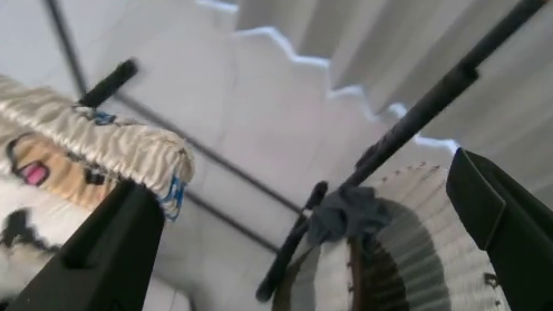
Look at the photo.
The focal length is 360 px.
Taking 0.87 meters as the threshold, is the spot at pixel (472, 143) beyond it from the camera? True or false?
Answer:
true
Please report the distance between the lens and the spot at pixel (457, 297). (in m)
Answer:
roughly 0.72 meters
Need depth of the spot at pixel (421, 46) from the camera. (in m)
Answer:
roughly 1.07 meters
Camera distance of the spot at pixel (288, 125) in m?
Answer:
roughly 1.22 meters
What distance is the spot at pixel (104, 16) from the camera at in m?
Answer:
roughly 1.24 meters
